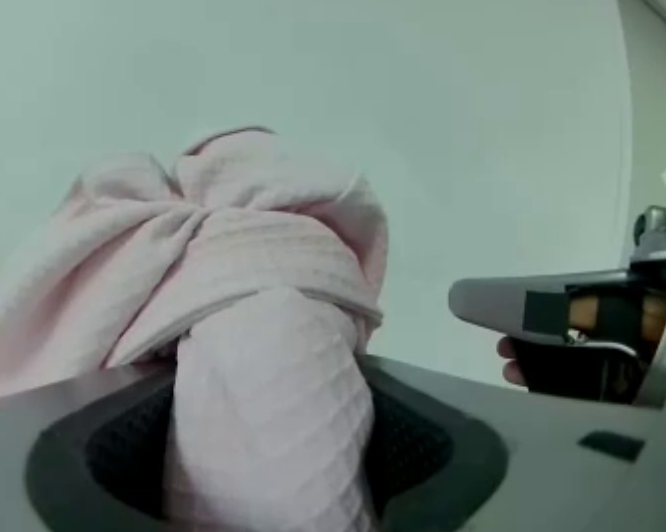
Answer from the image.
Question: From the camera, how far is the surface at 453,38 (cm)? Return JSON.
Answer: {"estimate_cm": 62.8}

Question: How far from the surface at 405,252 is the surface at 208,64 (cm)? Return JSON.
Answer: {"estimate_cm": 63.3}

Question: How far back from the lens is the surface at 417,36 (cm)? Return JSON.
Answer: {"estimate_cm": 60.8}

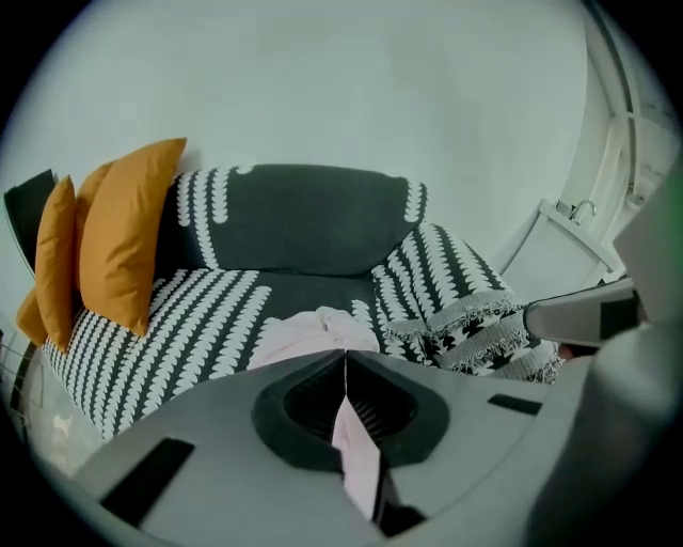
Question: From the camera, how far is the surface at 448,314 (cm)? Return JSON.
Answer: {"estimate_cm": 28.0}

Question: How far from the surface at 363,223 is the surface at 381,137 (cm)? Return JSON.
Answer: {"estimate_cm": 26.5}

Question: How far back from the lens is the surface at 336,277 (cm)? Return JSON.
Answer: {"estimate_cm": 51.4}

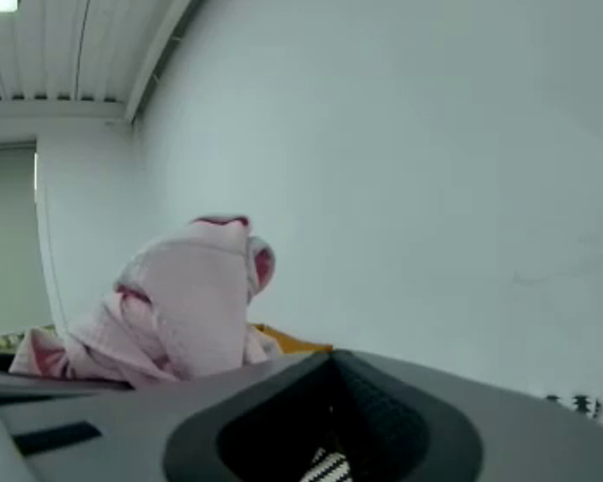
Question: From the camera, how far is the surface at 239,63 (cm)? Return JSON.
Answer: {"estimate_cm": 105.9}

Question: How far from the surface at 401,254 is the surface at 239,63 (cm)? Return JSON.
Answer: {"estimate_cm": 110.2}

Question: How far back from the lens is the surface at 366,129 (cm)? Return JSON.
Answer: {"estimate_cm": 67.5}

